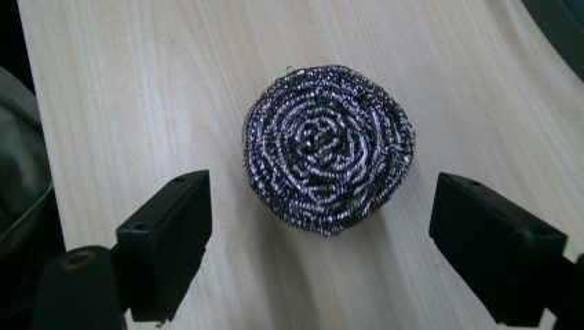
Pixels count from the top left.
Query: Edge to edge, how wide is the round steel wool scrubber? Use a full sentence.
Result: In reality, the round steel wool scrubber is 2.1 inches wide.
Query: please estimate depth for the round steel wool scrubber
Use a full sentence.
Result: Judging by eye, the round steel wool scrubber is 3.7 inches from the camera.
